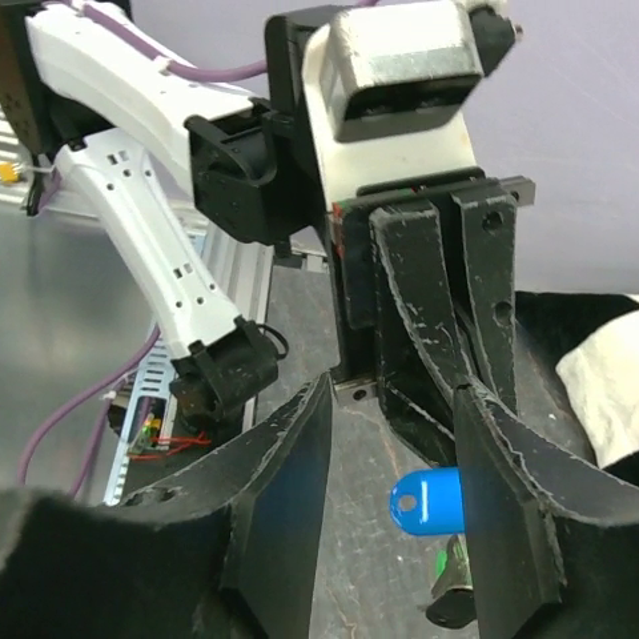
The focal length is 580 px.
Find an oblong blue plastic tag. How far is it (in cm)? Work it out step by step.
Pixel: (426, 499)
Edges: (424, 470), (428, 535)
Size in pixels = sqrt((428 - 424)^2 + (535 - 470)^2) = 65 px
Physical size: about 2.0 cm
Distance from the camera = focal length * physical size / size in pixels = 580 * 2.0 / 65 = 17.8 cm
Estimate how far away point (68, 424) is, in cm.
56.9
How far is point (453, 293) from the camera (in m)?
0.208
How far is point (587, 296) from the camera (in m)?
0.751
